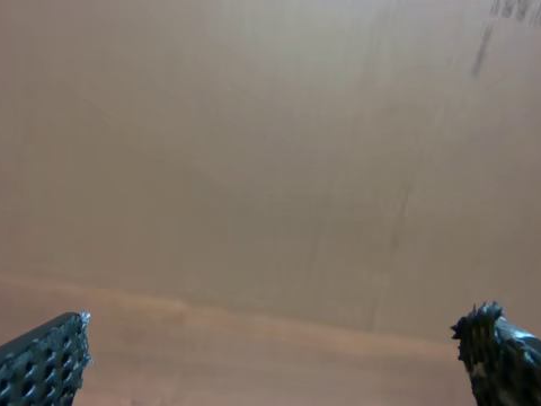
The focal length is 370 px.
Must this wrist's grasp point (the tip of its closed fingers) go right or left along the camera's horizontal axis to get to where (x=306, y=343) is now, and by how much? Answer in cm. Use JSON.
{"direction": "right", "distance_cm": 6.5}

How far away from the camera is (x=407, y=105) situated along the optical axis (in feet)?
2.111

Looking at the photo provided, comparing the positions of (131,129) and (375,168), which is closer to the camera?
(131,129)

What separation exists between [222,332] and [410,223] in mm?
398

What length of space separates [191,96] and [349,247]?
15.58 inches

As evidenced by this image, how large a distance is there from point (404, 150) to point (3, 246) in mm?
739

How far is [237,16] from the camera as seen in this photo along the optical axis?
1.934 ft

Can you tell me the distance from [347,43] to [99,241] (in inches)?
21.80

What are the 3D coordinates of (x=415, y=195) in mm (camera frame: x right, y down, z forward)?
(269, -13, 683)

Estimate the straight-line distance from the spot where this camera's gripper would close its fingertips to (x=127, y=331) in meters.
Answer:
0.550

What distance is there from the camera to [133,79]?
1.965ft

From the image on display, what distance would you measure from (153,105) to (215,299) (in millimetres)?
369

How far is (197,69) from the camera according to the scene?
0.603 m

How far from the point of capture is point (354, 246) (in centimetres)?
69.6

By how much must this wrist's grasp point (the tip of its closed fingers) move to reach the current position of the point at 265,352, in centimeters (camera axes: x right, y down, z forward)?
(-0.6, 20.9, 49.8)

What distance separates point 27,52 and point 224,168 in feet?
1.200

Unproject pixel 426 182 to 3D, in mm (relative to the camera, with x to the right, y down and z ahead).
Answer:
(288, -38, 678)

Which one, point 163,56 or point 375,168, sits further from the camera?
point 375,168

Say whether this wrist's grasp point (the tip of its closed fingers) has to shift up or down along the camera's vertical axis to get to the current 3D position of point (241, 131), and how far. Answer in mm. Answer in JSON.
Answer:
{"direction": "up", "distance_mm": 157}

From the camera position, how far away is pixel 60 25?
574 millimetres

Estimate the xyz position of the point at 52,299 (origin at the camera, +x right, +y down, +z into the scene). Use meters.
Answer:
(-0.365, 0.161, 0.602)

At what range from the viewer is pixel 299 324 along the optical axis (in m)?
0.696

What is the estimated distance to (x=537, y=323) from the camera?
764 mm

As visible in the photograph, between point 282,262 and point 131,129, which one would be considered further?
point 282,262

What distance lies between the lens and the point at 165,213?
2.141 feet
